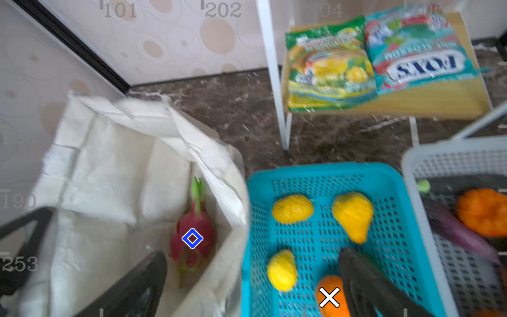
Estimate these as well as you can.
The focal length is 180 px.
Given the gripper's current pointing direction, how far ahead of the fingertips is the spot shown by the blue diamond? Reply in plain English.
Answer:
The spot shown by the blue diamond: 0.173 meters.
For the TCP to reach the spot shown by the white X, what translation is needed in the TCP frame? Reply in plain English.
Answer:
The fingertips need to go 0.124 meters right, 0.229 meters down and 0.096 meters forward.
